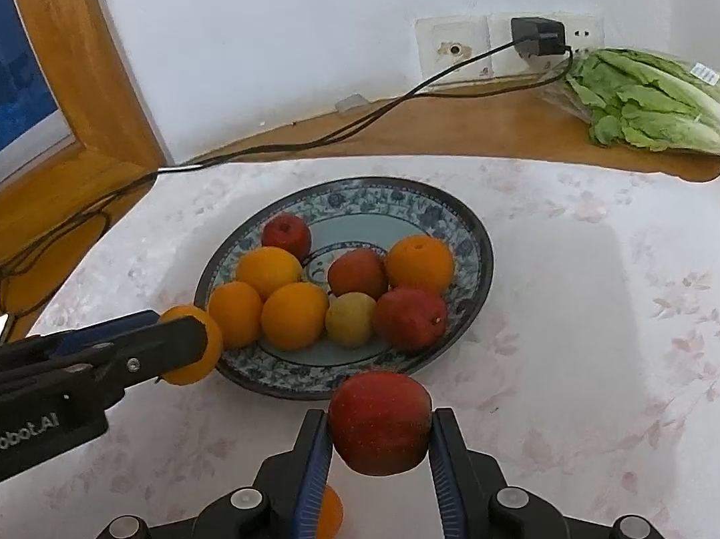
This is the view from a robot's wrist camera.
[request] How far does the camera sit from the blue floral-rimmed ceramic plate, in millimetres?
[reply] about 278 millimetres
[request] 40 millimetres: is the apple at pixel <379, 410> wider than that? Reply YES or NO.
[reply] NO
